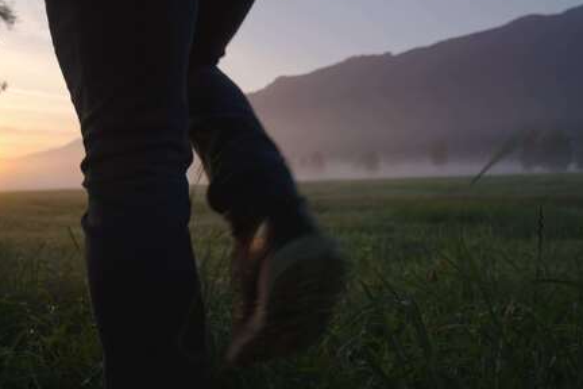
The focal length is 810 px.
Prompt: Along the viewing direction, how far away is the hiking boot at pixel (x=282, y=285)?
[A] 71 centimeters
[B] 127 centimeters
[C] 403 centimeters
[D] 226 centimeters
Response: [B] 127 centimeters

